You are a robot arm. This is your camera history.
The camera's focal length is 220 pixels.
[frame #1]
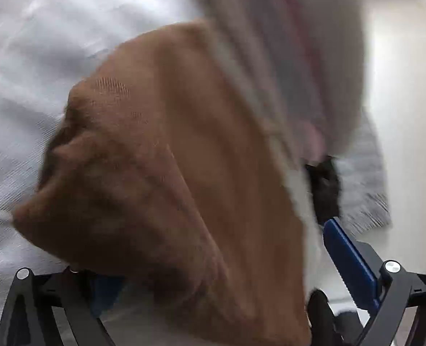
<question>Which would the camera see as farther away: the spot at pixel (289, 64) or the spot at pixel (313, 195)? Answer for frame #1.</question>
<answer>the spot at pixel (313, 195)</answer>
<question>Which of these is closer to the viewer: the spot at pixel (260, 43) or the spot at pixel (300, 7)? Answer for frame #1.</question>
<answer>the spot at pixel (300, 7)</answer>
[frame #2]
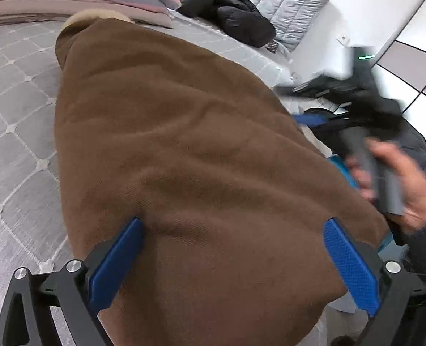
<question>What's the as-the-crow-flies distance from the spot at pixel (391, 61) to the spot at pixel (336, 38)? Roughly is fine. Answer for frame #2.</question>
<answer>about 52 cm</answer>
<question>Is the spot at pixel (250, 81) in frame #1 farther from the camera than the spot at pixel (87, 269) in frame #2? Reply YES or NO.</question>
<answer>YES</answer>
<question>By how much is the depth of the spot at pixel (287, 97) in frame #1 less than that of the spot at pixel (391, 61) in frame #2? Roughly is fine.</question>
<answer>56 cm</answer>
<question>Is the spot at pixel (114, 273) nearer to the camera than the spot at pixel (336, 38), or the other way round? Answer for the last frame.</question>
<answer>the spot at pixel (114, 273)</answer>
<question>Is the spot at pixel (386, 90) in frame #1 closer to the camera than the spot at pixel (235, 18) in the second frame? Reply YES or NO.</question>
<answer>NO</answer>
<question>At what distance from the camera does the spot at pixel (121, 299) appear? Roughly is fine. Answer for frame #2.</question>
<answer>about 9 cm</answer>
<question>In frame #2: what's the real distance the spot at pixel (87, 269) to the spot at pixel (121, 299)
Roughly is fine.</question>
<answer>about 3 cm</answer>
